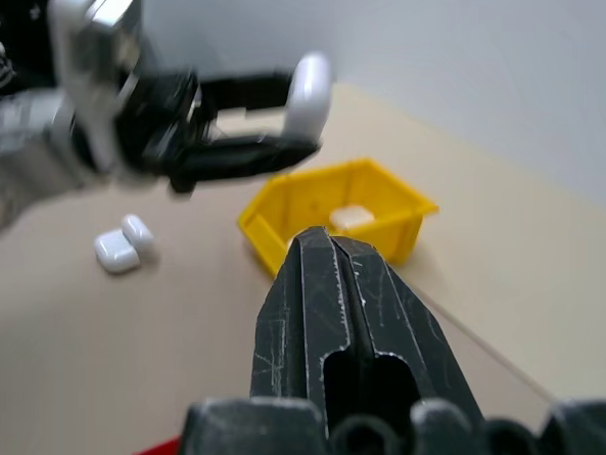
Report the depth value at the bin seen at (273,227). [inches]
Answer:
17.4 in.
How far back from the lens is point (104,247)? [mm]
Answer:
402 mm.
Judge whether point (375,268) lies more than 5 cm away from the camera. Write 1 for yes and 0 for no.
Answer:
1
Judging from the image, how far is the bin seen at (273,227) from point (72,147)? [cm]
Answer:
23.3 cm.
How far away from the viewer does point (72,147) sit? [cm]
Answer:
23.9 cm.
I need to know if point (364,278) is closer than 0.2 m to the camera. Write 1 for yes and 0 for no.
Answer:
1
